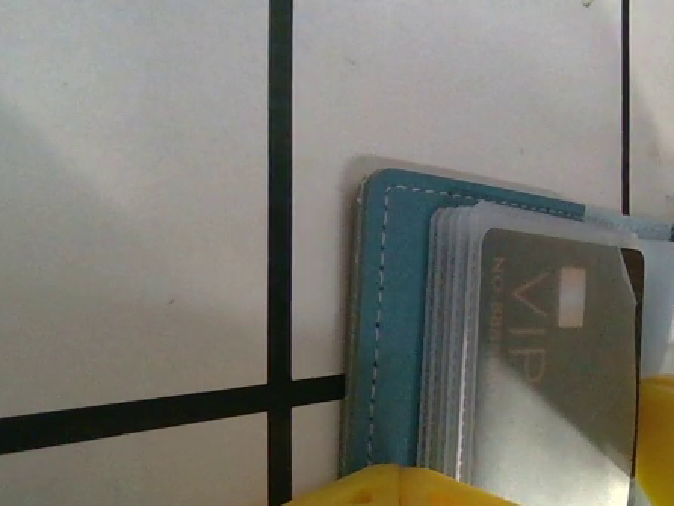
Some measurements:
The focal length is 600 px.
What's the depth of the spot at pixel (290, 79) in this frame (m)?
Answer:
0.09
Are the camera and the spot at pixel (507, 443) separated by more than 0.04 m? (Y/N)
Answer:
Y
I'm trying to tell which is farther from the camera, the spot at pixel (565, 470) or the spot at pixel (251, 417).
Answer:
spot at pixel (565, 470)
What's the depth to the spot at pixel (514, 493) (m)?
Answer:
0.10
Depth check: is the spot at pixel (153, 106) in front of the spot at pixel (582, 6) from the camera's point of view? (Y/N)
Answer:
Y
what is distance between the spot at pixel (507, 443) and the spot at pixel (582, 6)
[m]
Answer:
0.10
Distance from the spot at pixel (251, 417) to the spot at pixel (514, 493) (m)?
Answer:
0.05
